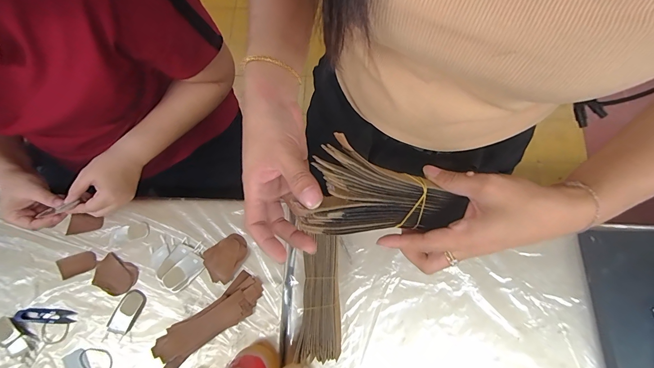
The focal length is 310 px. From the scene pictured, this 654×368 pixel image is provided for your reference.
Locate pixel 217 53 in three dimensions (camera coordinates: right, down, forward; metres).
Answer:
(-0.180, -0.215, 0.519)

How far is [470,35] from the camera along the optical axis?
0.191 metres

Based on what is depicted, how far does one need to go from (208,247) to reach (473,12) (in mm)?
522

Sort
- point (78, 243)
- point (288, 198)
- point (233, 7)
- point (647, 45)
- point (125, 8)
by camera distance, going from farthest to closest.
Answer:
point (233, 7)
point (78, 243)
point (125, 8)
point (288, 198)
point (647, 45)

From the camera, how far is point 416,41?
0.216 metres

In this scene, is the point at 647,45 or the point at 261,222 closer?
the point at 647,45

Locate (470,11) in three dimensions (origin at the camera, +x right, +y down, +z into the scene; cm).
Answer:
(8.3, -10.0, 18.2)

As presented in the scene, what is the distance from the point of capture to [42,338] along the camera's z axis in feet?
1.731

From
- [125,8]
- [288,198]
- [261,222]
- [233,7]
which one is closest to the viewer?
[261,222]

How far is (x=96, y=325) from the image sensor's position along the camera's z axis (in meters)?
0.531

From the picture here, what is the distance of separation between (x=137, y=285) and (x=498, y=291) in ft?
2.014

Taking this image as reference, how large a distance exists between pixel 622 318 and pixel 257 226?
586 mm

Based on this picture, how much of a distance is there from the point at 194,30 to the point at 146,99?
16.0cm

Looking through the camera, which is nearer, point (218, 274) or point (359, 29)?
point (359, 29)

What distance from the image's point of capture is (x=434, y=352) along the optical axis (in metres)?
0.497

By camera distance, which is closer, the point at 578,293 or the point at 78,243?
the point at 578,293

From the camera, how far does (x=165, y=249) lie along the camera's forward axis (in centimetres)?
55.8

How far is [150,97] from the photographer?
549mm

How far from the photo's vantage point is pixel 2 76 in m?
0.421

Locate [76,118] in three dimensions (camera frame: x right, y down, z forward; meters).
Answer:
(-0.386, -0.102, 0.485)

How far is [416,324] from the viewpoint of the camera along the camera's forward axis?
20.07 inches

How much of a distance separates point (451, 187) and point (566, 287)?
409 millimetres

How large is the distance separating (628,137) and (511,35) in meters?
0.174
